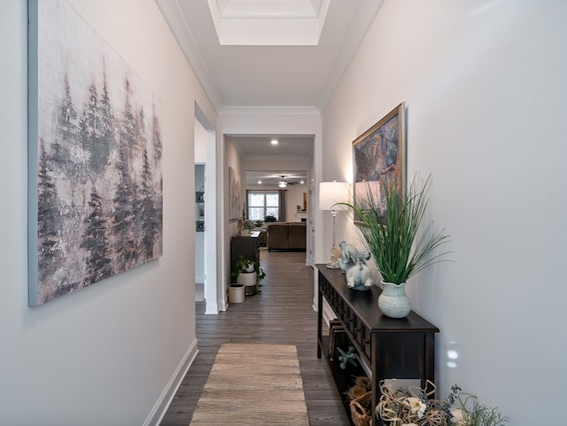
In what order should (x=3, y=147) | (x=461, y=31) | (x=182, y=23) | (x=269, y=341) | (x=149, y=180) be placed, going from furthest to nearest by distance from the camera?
(x=269, y=341), (x=182, y=23), (x=149, y=180), (x=461, y=31), (x=3, y=147)

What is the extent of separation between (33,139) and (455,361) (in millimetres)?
1624

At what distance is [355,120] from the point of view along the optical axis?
256 cm

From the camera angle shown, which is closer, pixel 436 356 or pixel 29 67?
pixel 29 67

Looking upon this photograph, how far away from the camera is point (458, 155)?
1220mm

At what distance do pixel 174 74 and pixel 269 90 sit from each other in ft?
5.11

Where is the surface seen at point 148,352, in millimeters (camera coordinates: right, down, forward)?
(-791, 812, 1772)

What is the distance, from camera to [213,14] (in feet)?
7.36

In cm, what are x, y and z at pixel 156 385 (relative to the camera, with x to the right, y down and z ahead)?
(-80, 107, 189)

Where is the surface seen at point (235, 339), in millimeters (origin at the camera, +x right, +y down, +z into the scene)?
(-513, 1325, 3231)

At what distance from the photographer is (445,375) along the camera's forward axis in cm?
129

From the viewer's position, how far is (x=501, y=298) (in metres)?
1.00

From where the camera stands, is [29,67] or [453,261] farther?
[453,261]

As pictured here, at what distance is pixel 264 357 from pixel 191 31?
9.22 feet

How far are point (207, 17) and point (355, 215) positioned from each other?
1.82m

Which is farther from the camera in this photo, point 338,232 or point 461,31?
point 338,232

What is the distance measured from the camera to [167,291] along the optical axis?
211 centimetres

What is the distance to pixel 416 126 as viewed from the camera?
1543 millimetres

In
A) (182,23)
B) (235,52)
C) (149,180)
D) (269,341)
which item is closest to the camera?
(149,180)

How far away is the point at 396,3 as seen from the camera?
5.77 ft

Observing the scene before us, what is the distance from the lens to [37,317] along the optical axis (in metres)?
0.90

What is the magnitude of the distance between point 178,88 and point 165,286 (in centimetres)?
146

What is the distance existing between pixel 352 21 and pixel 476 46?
4.84 feet
